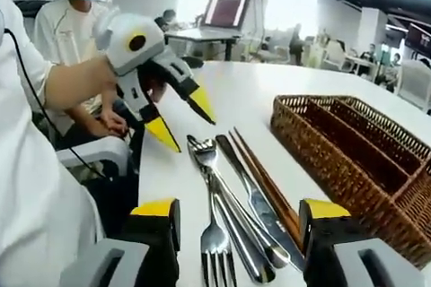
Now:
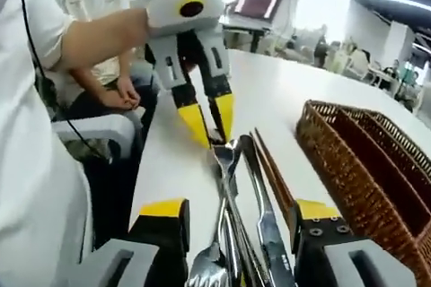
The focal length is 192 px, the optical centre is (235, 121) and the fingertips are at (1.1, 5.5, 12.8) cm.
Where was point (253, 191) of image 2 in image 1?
[238, 178]
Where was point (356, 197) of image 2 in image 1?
[330, 170]
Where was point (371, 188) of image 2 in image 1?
[341, 160]
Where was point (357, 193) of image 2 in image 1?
[331, 166]
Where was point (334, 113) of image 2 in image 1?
[304, 103]
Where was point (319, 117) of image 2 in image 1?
[287, 108]
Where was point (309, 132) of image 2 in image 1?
[281, 123]
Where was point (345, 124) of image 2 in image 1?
[315, 111]
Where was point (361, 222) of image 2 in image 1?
[338, 191]
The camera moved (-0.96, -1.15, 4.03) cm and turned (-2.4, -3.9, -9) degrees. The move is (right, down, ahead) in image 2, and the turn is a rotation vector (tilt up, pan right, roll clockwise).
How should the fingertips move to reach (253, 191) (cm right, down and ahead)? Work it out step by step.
Match in image 1: (238, 178)
Lens distortion: too large to triangulate
Estimated depth ≈ 17.8 cm
Right of the camera ≈ 1.8 cm
Down from the camera ≈ 6.9 cm
From the fingertips = (right, down, depth) - fingertips = (1.8, 6.9, 17.8) - (1.1, 5.5, 12.8) = (0.7, 1.4, 5.0) cm
If I closed now, would that point be between the fingertips? no
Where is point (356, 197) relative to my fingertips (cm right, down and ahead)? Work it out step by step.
Match in image 1: (330, 170)
Lens distortion: too large to triangulate
Estimated depth ≈ 15.8 cm
Right of the camera ≈ 12.5 cm
Down from the camera ≈ 7.9 cm
From the fingertips = (right, down, depth) - fingertips = (12.5, 7.9, 15.8) - (1.1, 5.5, 12.8) = (11.4, 2.4, 3.0) cm
If I closed now, would that point be between the fingertips? no
